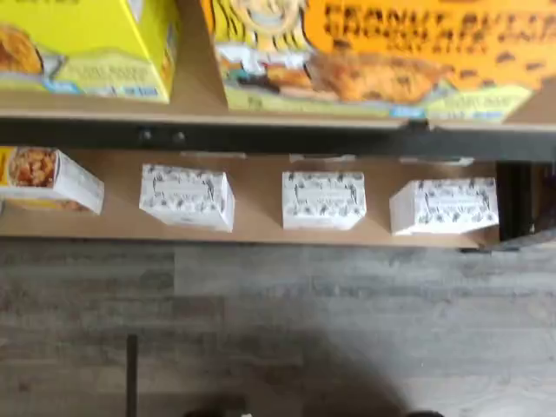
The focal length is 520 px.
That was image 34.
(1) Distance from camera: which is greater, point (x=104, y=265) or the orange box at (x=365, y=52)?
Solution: point (x=104, y=265)
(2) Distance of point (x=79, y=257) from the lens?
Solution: 1.006 m
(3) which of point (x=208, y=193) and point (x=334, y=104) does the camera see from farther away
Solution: point (x=208, y=193)
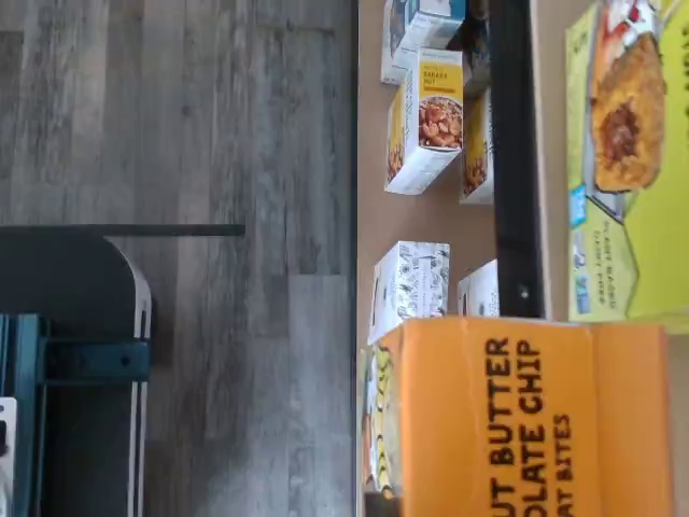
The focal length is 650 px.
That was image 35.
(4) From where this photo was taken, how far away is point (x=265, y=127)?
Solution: 1.068 m
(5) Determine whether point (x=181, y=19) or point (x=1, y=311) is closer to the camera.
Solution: point (x=1, y=311)
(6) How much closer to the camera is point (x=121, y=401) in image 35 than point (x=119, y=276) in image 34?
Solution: 0.354 m
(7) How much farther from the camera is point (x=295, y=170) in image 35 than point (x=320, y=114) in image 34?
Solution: 0.767 m
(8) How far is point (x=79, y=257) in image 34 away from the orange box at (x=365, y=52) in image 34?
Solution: 0.905 m
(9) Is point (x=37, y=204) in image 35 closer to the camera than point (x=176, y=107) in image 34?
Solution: no
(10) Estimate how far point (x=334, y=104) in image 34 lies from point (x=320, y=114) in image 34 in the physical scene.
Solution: 0.018 m
